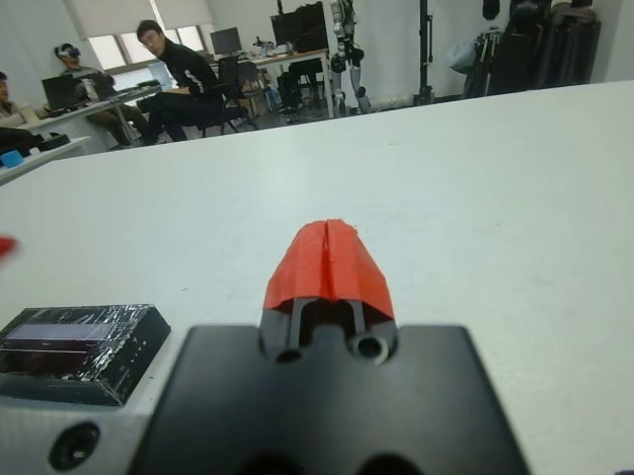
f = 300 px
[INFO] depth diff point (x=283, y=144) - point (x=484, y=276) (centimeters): 34.8
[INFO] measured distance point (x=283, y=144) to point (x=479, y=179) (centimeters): 33.9
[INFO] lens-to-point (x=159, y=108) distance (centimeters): 255.6
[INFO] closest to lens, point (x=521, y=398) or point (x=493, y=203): point (x=521, y=398)
